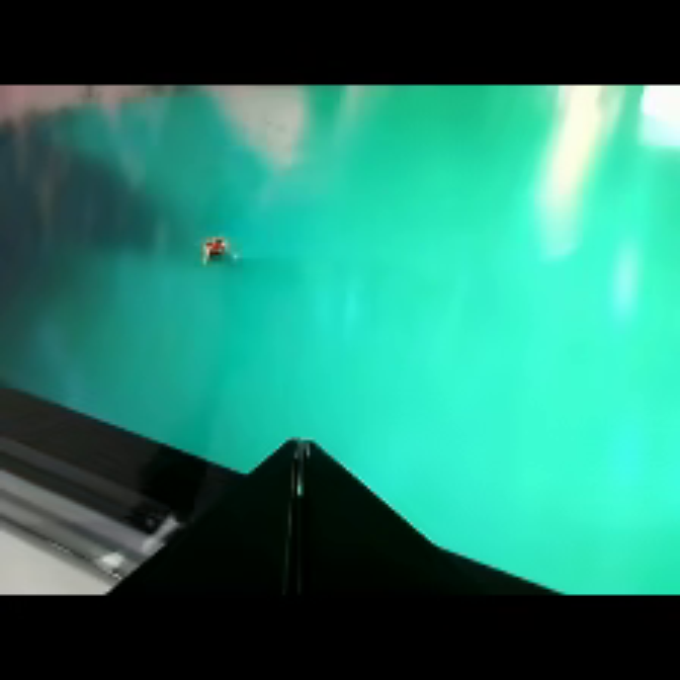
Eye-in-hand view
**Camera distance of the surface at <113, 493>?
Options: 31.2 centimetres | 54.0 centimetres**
54.0 centimetres

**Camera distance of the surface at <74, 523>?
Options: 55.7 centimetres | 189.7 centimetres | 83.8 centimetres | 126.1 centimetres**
55.7 centimetres

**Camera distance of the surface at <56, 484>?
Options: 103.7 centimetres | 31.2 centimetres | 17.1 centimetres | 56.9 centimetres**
56.9 centimetres

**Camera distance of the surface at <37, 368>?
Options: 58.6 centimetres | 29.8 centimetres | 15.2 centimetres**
58.6 centimetres

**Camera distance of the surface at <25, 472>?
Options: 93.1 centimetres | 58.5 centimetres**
58.5 centimetres

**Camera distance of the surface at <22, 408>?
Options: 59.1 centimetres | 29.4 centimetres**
59.1 centimetres

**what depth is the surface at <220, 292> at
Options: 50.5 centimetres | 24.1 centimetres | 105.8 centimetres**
50.5 centimetres

